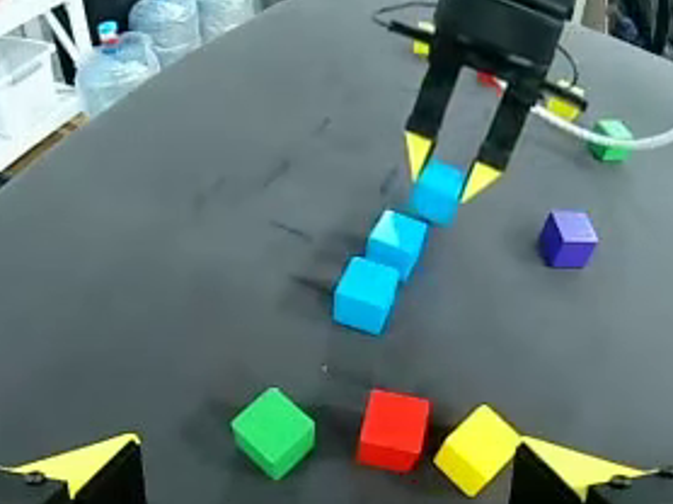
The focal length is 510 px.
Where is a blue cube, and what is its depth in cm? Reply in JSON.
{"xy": [364, 294], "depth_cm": 29.0}
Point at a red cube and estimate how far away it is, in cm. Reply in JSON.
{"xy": [395, 417], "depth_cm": 23.9}
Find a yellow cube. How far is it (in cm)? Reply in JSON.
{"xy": [482, 442], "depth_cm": 22.9}
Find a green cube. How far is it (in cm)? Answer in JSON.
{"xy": [272, 430], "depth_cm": 23.3}
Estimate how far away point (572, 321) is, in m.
0.314
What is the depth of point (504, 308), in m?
0.320
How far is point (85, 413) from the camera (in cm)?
26.1
